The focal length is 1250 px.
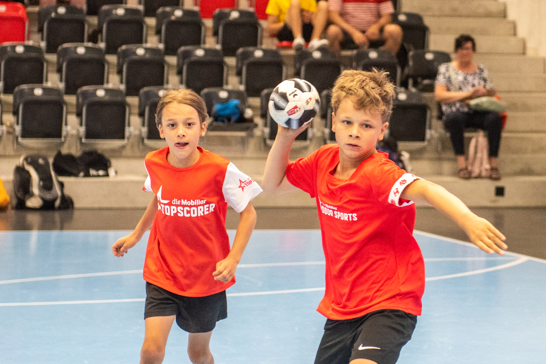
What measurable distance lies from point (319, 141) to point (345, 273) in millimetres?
14459

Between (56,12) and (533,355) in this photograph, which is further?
(56,12)

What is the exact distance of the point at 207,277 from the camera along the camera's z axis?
504 centimetres

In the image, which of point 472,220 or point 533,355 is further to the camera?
point 533,355

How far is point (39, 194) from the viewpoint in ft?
51.5

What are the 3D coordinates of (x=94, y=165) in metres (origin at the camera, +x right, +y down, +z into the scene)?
(-2.41, -0.23, 16.89)

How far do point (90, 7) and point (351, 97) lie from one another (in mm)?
18520

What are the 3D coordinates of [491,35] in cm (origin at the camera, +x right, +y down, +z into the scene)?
(408, -274, 2340)

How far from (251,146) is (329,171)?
13.7 m

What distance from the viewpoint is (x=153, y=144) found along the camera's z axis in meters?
17.6

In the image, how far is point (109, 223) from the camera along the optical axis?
1407cm

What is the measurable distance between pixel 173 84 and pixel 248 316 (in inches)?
512

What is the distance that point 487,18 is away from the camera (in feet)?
77.6

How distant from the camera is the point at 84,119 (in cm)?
1721

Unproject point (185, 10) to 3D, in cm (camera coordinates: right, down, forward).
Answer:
(-145, -286, 2087)

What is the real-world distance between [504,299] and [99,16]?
13.4 m

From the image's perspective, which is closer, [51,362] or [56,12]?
[51,362]

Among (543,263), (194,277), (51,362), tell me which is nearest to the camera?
(194,277)

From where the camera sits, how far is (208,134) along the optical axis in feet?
59.2

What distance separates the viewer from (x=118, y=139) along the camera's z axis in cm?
1758

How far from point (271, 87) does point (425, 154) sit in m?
2.56

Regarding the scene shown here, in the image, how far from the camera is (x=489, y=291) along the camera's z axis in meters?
8.79

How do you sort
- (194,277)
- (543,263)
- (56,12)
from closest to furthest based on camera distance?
(194,277)
(543,263)
(56,12)
